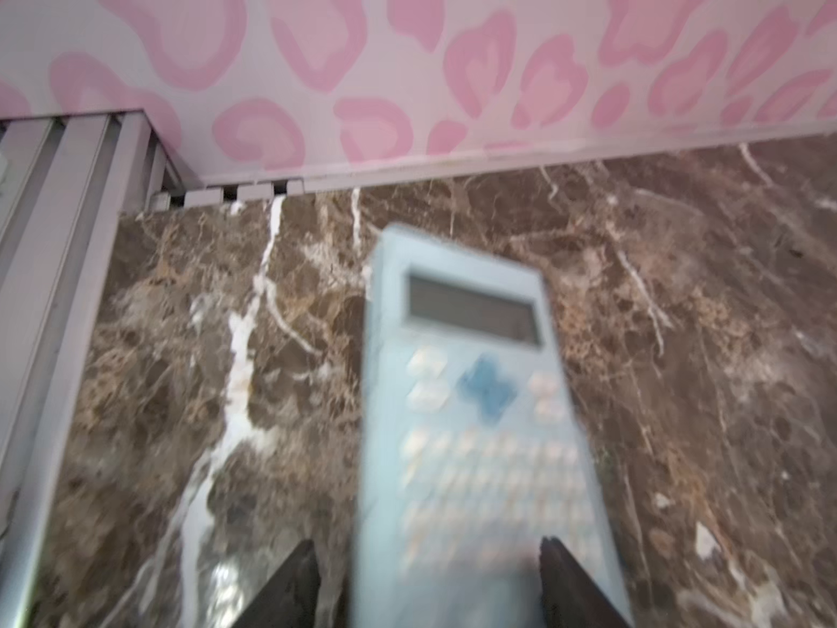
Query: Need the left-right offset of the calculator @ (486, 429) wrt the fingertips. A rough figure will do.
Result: 2 centimeters to the right
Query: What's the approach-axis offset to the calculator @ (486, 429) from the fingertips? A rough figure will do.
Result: 2 centimeters
